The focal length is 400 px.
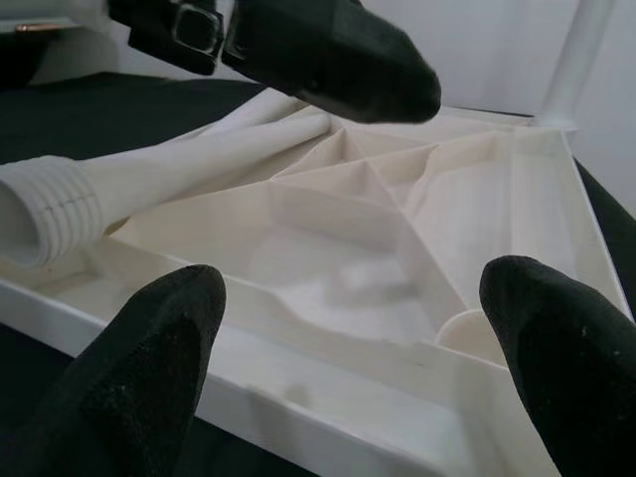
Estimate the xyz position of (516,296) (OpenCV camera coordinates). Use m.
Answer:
(0.043, 0.014, 0.086)

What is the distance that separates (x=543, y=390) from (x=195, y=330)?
6.8 centimetres

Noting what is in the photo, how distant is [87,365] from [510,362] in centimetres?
8.2

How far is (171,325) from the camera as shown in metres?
0.071

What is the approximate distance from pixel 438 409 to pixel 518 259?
0.279 feet

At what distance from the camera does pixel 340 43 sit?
111 mm

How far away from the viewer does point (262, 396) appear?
0.149m

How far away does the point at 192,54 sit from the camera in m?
0.130

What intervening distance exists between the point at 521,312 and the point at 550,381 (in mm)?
15

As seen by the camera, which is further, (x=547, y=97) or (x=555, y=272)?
(x=547, y=97)

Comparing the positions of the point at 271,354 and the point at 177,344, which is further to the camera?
the point at 271,354

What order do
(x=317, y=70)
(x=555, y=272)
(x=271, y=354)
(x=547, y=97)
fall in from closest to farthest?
1. (x=555, y=272)
2. (x=317, y=70)
3. (x=271, y=354)
4. (x=547, y=97)

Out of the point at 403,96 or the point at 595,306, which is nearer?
the point at 595,306

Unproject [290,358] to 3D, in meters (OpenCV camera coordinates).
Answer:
(-0.012, 0.056, 0.178)

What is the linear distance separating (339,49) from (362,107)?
2.1 centimetres

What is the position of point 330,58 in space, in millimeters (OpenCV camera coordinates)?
(4, -50, 114)

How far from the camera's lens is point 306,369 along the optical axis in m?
0.173

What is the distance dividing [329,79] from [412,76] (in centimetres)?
2.7

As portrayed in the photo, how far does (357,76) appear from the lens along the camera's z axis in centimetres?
12.0

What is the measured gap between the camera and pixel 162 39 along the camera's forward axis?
12.7 centimetres

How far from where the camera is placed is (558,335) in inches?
2.78

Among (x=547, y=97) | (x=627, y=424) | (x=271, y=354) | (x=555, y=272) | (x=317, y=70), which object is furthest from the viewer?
(x=547, y=97)

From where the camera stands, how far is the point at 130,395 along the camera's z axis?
0.061m
